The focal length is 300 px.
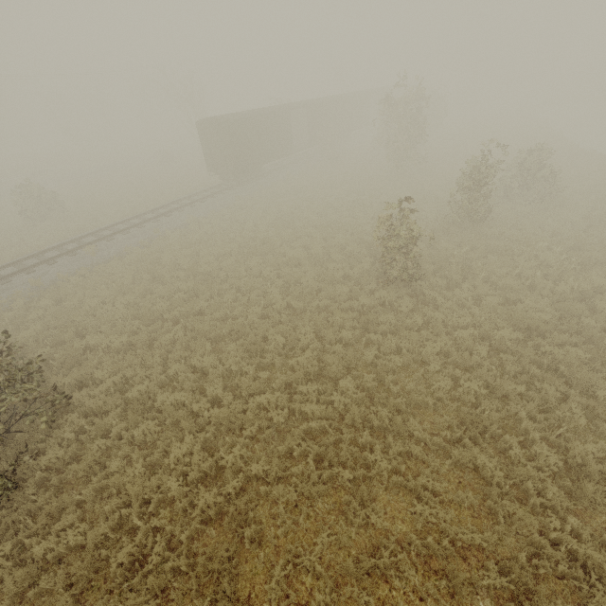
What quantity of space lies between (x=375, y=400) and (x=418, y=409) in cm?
126

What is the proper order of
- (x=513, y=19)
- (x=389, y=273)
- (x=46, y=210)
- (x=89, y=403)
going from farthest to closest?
(x=513, y=19) > (x=46, y=210) > (x=389, y=273) > (x=89, y=403)

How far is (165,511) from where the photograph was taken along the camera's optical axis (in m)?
6.55

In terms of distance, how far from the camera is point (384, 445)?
726 centimetres

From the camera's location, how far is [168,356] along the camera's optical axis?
10.5 m

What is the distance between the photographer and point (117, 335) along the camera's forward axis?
11453 mm

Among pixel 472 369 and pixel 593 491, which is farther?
pixel 472 369

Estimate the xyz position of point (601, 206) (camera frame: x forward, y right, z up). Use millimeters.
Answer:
(16609, 16376, 5268)

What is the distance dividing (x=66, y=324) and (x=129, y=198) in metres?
17.3

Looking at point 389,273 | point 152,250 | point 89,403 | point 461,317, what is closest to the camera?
point 89,403

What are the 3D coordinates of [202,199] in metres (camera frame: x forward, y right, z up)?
(22.81, -7.59, 7.81)

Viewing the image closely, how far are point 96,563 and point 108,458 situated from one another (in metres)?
2.21

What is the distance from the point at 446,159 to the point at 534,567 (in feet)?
103

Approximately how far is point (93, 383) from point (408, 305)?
10808 millimetres

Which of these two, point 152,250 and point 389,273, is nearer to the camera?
point 389,273

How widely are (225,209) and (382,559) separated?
826 inches

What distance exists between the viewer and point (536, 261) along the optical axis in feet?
40.2

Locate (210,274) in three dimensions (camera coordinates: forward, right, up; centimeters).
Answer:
(1423, -433, 136)

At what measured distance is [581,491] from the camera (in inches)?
232

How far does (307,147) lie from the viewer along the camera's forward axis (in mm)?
30484

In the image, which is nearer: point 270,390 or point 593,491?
point 593,491

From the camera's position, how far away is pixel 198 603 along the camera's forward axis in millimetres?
5328
